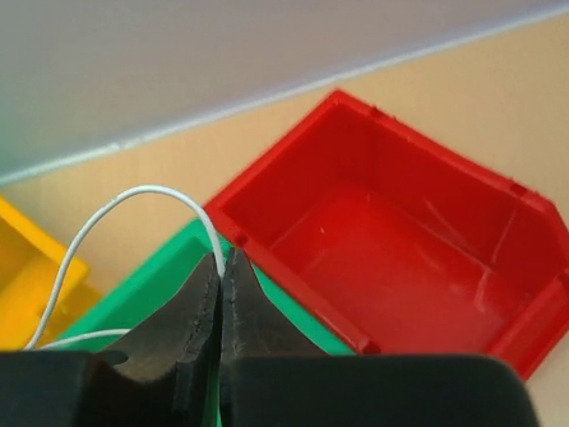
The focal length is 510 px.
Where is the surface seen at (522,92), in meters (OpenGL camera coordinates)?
(0.179, 0.092, -0.392)

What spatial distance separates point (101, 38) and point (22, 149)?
5.54 inches

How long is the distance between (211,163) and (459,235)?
198 mm

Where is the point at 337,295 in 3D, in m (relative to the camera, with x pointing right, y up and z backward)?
(0.033, -0.052, -0.329)

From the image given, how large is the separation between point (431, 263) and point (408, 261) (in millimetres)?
14

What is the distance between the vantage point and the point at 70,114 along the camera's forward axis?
406mm

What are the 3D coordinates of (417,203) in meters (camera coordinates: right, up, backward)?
(0.084, 0.007, -0.327)

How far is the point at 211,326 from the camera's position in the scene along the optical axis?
90 mm

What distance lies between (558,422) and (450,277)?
93 mm

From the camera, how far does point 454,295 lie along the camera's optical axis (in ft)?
1.036

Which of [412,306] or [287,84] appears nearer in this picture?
[412,306]

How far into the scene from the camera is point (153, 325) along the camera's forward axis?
0.089m

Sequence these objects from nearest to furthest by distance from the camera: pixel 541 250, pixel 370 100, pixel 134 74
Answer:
pixel 541 250
pixel 134 74
pixel 370 100

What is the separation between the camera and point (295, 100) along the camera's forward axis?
432mm

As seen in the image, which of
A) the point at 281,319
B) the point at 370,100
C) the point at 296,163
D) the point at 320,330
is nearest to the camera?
the point at 281,319

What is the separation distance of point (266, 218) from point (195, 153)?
0.408 feet

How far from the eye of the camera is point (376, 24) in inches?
15.87

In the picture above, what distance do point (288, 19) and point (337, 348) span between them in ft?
0.836

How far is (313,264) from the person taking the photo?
1.123ft

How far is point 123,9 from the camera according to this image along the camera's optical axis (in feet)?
1.115

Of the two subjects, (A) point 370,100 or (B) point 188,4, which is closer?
(B) point 188,4

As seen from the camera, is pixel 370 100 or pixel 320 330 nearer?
pixel 320 330

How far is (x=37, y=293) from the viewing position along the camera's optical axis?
0.364 meters
